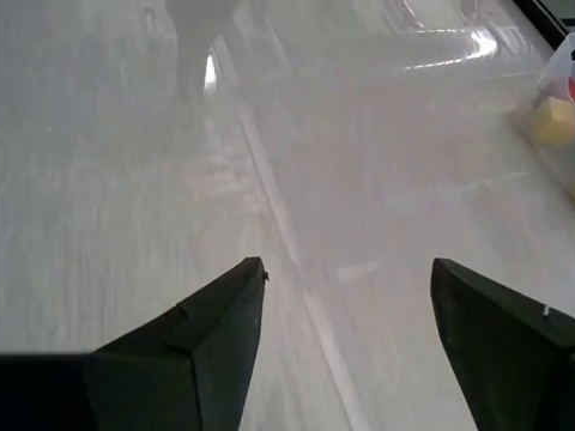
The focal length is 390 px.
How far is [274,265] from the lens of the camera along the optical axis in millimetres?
260

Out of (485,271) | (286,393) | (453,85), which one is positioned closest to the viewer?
(286,393)

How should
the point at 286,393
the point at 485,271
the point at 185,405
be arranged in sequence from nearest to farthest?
the point at 185,405 < the point at 286,393 < the point at 485,271

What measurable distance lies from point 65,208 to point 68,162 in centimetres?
3.7

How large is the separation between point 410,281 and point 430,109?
18.1 cm

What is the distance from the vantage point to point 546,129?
0.343 metres

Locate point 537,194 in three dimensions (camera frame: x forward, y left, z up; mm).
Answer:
(333, -224, 19)

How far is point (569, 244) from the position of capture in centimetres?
31.2

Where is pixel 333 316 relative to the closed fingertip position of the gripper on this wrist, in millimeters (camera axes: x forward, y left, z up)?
(141, -13, -47)

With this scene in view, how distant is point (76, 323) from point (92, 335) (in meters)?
0.012

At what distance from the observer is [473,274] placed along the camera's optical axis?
0.090m

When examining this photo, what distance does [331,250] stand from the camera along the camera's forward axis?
0.272 metres

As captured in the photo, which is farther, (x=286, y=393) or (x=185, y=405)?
(x=286, y=393)

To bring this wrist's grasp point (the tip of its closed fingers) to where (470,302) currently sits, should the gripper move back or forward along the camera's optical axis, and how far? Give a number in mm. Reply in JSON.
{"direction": "back", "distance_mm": 26}

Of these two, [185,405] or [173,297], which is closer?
[185,405]

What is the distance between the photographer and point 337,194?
29.6cm

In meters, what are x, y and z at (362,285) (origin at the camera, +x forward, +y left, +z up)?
(0.264, -0.052, -0.048)

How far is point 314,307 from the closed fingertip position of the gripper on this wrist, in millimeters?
148

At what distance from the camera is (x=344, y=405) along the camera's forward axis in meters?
0.225

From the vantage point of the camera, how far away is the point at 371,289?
263mm

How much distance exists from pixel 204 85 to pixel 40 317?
8.14 inches

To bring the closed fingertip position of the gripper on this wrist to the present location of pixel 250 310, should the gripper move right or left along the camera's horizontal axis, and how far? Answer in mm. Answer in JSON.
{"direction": "left", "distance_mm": 25}

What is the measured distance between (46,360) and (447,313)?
0.086 meters

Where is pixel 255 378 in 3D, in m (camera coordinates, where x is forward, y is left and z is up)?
(0.224, 0.018, -0.094)

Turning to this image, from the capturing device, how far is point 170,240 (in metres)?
0.257

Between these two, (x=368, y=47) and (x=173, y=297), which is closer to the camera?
(x=173, y=297)

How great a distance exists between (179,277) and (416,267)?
6.46 inches
